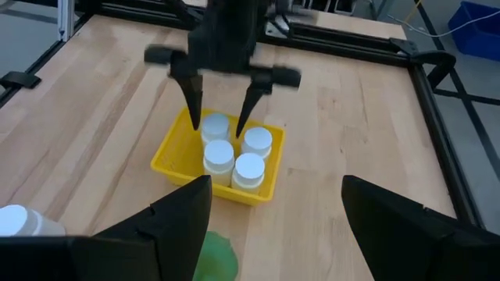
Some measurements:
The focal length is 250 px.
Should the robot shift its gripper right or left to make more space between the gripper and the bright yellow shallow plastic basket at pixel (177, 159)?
right

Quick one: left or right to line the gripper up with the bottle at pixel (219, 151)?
left

